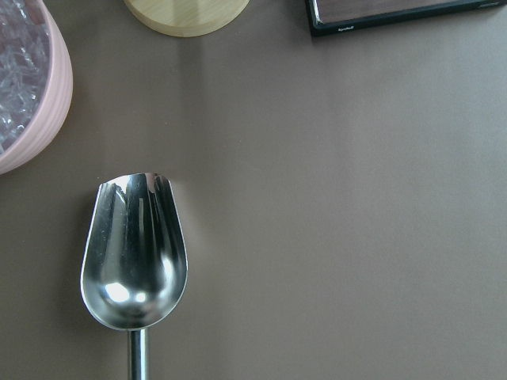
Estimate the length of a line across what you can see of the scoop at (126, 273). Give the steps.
Real size ≈ 9.7 cm
Edges: (81, 266), (185, 284)
Size in the image = sqrt((185 - 81)^2 + (284 - 266)^2) = 106 px
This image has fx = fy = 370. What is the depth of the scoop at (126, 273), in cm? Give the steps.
Distance = focal length * real size / size in the image = 370 * 9.7 / 106 = 33.9 cm
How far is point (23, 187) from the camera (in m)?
0.377
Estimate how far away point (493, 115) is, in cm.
36.7
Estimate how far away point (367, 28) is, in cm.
37.7
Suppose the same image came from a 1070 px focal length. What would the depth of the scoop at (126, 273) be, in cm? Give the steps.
Distance = focal length * real size / size in the image = 1070 * 9.7 / 106 = 97.9 cm
